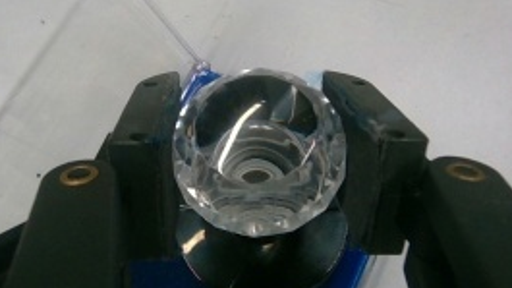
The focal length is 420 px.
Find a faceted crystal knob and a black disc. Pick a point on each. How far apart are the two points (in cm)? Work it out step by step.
Faceted crystal knob: pixel (259, 142), depth: about 10.0 cm
Black disc: pixel (265, 269), depth: about 10.6 cm
Offset in the image plane: about 3.2 cm
Depth offset = 10.6 - 10.0 = 0.6 cm
Distance = sqrt(offset in the image plane^2 + depth offset^2) = sqrt(3.2^2 + 0.6^2) = 3.3 cm
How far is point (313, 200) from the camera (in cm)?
9.0
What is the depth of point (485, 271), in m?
0.056
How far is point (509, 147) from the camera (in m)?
0.155
